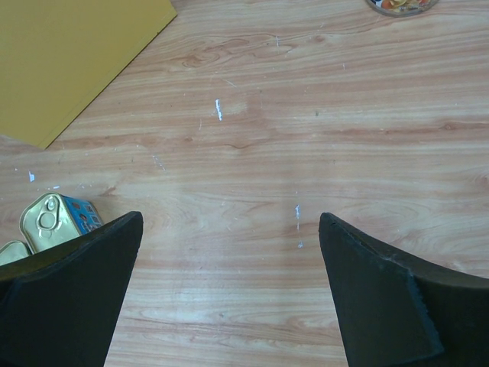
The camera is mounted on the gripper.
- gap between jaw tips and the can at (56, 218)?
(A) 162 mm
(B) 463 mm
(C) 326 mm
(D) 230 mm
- (D)
